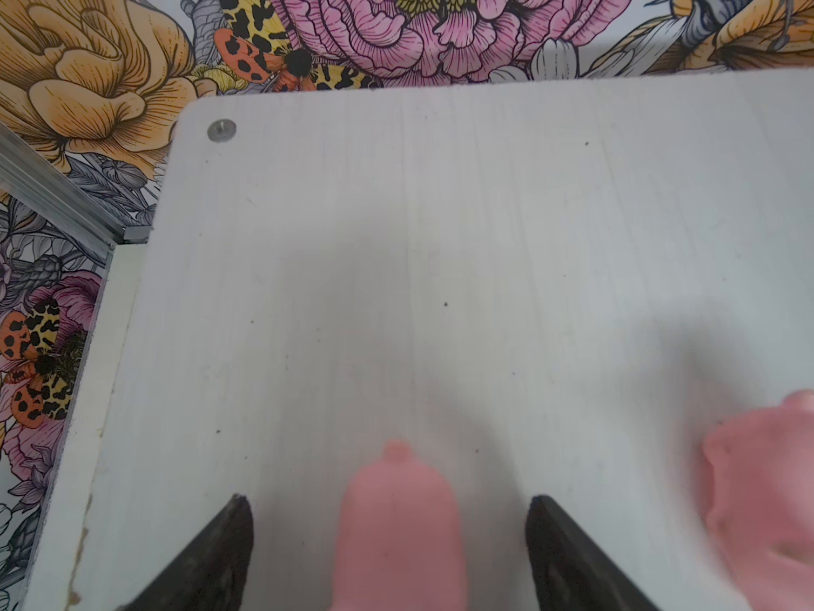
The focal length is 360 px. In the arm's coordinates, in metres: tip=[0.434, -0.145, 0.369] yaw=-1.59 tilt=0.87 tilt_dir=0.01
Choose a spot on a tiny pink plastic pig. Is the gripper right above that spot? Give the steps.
Tiny pink plastic pig: at (803, 525)
Spot straight below the gripper: (390, 520)
Gap right in the picture ≈ 0.088 m
Gap up in the picture ≈ 0.000 m
Picture right, in the arm's axes = (cos(yaw), sin(yaw)) = (cos(-1.59), sin(-1.59)) = (-0.019, -1.000)
Picture up, in the arm's axes = (-sin(yaw), cos(yaw)) = (1.000, -0.019)
Move = gap right × picture right + gap up × picture up = 0.088 × (-0.019, -1.000) + 0.000 × (1.000, -0.019) = (-0.002, -0.088) m
Target = tip + move = (0.434, -0.145) + (-0.002, -0.088) = (0.432, -0.233) m
Distance to move = √((-0.002)² + (-0.088)²) = 0.088 m
Lined up (within 0.02 m)? 0.088 ≥ 0.02, so no
